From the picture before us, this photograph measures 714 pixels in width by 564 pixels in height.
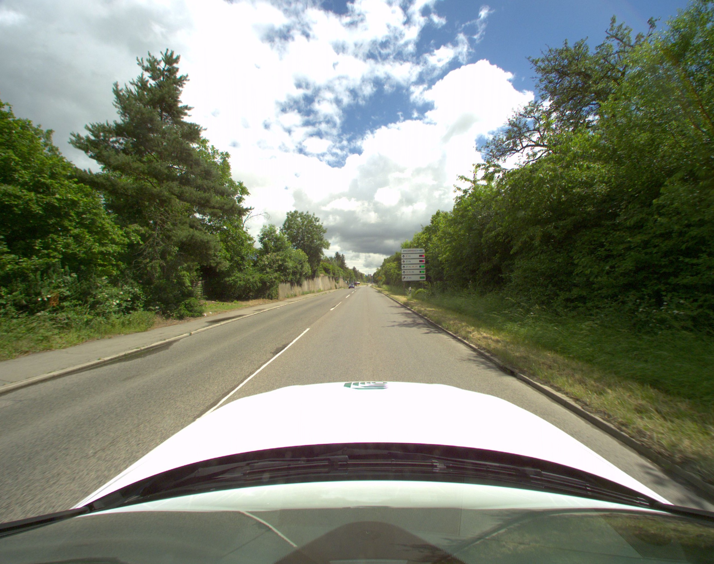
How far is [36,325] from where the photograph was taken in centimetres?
669

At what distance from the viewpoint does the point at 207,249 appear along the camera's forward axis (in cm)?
1236

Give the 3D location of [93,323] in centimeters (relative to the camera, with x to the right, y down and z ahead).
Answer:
(-857, 136, 852)

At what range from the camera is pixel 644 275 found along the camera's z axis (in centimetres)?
644

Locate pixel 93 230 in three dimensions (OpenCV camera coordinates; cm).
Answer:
(-905, -165, 899)

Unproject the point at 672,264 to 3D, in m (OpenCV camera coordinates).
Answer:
(6.73, -0.33, 5.79)

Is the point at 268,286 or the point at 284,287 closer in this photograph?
the point at 268,286

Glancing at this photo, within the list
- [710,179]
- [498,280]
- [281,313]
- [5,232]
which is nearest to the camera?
[710,179]

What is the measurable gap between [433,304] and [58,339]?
50.3 ft

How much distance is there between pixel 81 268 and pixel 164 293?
338cm

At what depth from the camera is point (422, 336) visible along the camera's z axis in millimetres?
7284

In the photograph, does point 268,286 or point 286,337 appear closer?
point 286,337

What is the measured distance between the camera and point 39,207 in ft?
26.0

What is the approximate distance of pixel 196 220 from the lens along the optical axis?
12946 mm

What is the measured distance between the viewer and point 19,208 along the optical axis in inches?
313

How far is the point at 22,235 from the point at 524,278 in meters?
17.6

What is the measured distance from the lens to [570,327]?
590 centimetres

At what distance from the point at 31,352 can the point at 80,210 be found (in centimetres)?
493

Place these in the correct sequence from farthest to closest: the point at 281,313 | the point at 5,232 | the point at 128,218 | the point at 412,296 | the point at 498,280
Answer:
the point at 412,296 → the point at 498,280 → the point at 281,313 → the point at 128,218 → the point at 5,232

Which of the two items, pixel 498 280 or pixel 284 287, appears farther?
pixel 284 287

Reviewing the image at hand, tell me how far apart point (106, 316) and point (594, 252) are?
16338 millimetres

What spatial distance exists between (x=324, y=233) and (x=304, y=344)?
3756cm

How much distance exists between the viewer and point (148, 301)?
36.8 ft
